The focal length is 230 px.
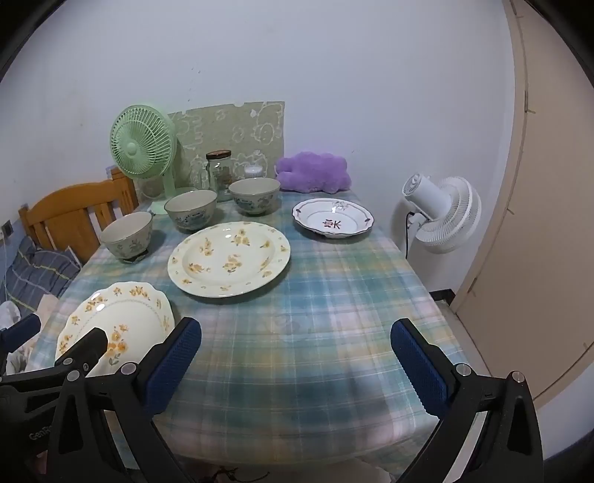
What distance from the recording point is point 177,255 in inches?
13.90

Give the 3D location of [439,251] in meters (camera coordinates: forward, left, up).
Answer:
(0.634, -0.465, 0.011)

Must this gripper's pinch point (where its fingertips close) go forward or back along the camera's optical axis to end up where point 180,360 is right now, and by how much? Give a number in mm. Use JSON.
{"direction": "back", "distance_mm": 49}

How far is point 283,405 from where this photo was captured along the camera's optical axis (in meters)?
0.197

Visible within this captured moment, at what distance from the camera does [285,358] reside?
0.246 metres

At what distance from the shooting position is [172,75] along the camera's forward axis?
1.544 ft

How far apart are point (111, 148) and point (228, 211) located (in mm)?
399

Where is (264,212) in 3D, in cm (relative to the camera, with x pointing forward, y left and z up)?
(55.4, 7.4, 10.4)

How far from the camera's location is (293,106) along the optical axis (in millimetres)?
591

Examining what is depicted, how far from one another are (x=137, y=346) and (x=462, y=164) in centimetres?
114.6

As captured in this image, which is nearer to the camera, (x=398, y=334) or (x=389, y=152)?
(x=398, y=334)

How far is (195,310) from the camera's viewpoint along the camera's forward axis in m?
0.299

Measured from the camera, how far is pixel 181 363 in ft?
0.266

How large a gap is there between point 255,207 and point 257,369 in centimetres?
35.8

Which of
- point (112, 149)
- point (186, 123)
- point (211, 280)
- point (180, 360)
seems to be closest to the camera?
point (180, 360)

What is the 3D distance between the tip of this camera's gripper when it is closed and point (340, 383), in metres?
0.145

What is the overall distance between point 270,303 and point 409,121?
2.461 ft

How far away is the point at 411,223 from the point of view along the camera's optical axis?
68.1cm

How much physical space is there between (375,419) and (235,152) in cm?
73.9

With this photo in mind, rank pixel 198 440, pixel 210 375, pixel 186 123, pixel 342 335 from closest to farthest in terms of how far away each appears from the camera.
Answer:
1. pixel 198 440
2. pixel 210 375
3. pixel 342 335
4. pixel 186 123

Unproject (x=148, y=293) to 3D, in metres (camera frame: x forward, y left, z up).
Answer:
(0.280, 0.212, -0.056)

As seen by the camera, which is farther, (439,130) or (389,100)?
(439,130)

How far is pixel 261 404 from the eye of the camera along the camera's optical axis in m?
0.198

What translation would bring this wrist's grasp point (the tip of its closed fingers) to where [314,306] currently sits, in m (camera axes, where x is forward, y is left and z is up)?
(0.184, -0.026, -0.035)

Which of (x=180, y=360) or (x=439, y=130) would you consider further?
(x=439, y=130)

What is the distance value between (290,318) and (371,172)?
63.8 centimetres

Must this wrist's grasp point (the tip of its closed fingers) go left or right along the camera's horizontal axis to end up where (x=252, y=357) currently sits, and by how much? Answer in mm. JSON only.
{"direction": "left", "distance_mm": 51}
